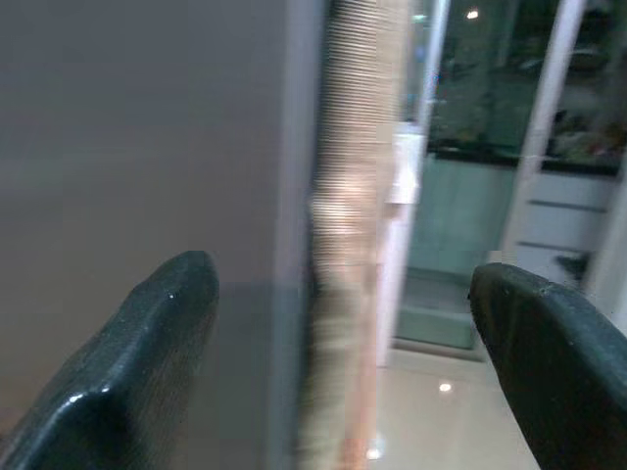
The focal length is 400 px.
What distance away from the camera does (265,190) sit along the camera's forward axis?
21.7cm

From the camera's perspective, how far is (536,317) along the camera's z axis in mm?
73

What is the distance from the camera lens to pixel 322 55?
182 mm

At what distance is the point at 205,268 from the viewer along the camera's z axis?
91mm

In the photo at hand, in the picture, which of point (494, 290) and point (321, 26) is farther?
point (321, 26)

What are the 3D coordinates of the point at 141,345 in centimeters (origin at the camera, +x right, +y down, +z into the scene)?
(-2.7, 1.7, 6.2)

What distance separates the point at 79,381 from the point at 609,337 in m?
0.081

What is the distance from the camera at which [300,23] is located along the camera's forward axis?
181 millimetres

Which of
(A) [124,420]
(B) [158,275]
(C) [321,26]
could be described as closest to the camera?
(A) [124,420]

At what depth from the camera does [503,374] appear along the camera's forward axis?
84mm

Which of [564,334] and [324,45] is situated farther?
[324,45]

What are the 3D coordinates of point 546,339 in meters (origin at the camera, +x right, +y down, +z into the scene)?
(0.041, 0.018, 0.070)

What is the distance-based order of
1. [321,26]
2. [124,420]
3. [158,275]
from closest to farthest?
[124,420], [158,275], [321,26]

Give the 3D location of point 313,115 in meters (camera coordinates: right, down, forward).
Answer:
(0.000, -0.059, 0.192)

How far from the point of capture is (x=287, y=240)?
21.7 centimetres

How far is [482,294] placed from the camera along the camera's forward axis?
94mm

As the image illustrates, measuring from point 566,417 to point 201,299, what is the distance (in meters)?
0.072

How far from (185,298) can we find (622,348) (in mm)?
75

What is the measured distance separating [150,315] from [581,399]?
0.070 meters

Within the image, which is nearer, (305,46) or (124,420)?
(124,420)

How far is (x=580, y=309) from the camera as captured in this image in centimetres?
6.9

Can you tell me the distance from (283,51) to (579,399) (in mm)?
181

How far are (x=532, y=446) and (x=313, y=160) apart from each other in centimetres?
15.2
